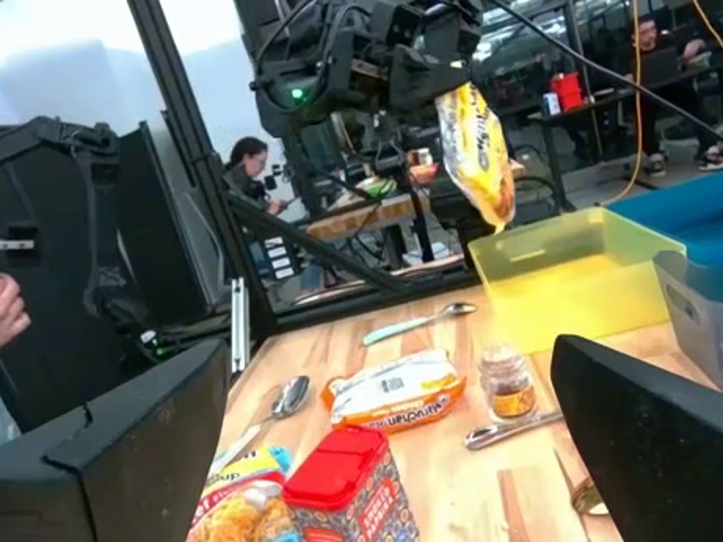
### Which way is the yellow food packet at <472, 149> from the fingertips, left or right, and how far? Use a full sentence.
Compared with the fingertips, the yellow food packet at <472, 149> sits off to the side by 10.1 centimeters to the right.

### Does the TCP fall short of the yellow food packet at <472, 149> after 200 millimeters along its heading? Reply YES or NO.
YES

